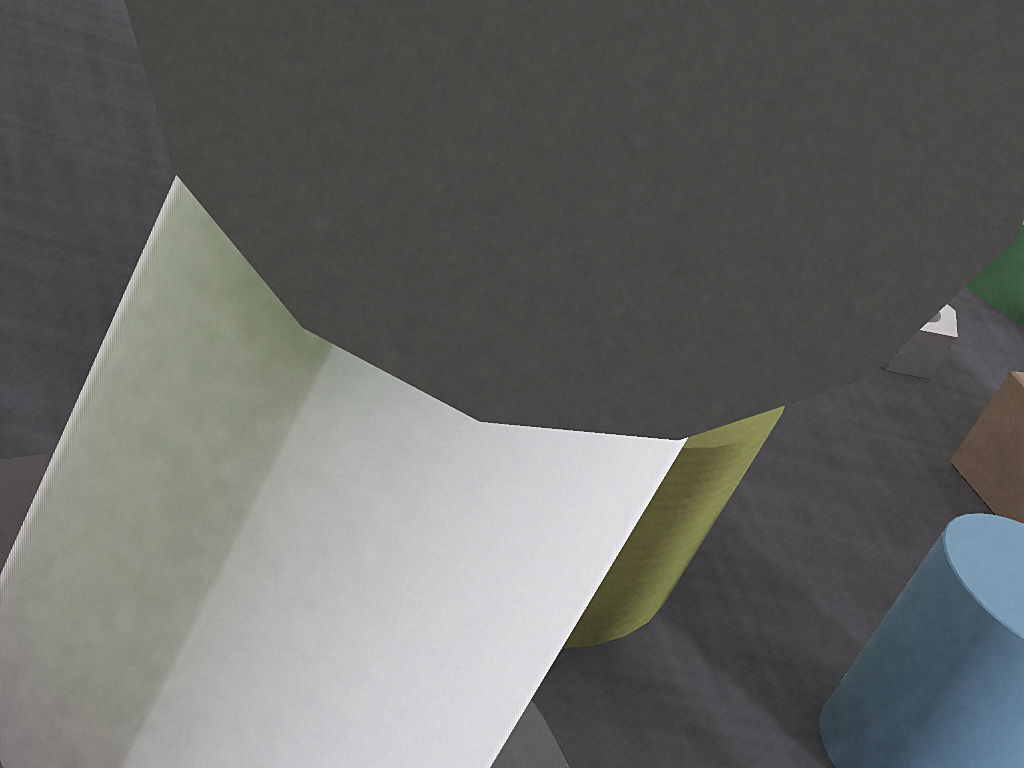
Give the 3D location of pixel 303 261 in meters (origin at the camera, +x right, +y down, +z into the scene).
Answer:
(-0.021, -0.012, 0.244)

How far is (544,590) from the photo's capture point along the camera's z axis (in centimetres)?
28.8

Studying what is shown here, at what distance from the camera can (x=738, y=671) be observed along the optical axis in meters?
0.465

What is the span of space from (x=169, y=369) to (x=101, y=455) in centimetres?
1.9

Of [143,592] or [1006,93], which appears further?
[143,592]

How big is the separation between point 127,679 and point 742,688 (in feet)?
0.633

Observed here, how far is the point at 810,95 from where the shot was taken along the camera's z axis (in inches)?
8.90

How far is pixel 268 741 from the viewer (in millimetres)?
289

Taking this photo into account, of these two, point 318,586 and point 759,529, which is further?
point 759,529

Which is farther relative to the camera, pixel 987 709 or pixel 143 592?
pixel 987 709

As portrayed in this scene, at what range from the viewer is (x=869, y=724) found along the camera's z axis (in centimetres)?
44.7

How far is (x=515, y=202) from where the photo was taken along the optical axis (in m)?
0.236

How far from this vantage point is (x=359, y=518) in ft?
0.896

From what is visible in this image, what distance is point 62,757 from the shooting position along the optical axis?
0.986 feet

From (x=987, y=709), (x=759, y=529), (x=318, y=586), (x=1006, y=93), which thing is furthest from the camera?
(x=759, y=529)

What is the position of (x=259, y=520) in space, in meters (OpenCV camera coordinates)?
(-0.028, 0.015, 0.276)

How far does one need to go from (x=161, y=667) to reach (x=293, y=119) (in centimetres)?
8.1

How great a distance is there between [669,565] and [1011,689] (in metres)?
0.065

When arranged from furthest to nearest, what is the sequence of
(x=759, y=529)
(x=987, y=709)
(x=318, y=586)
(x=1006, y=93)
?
(x=759, y=529)
(x=987, y=709)
(x=318, y=586)
(x=1006, y=93)

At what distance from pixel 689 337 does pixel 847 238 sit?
0.019 meters

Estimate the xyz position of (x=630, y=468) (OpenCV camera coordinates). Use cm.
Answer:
(1.4, 1.0, 28.2)

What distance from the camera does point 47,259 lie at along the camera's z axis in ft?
1.558

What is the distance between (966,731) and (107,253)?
191 millimetres
